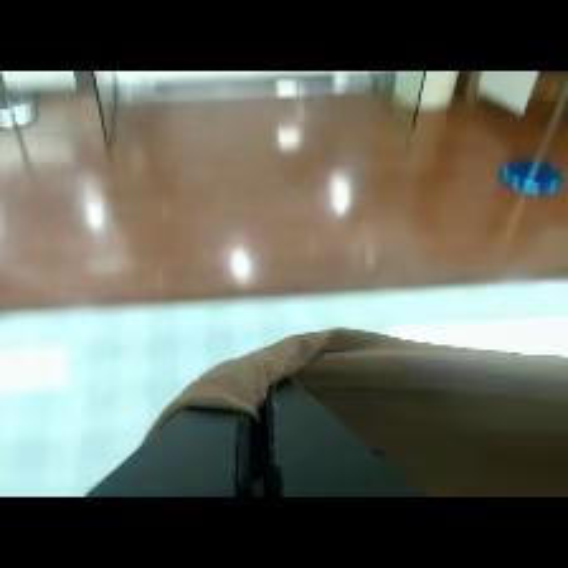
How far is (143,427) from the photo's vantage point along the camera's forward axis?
0.749 m

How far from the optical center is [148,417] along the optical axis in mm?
758

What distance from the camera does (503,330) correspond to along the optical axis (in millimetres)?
865

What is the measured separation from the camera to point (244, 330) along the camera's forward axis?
0.858 m

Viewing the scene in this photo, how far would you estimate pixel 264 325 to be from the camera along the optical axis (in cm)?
86.4
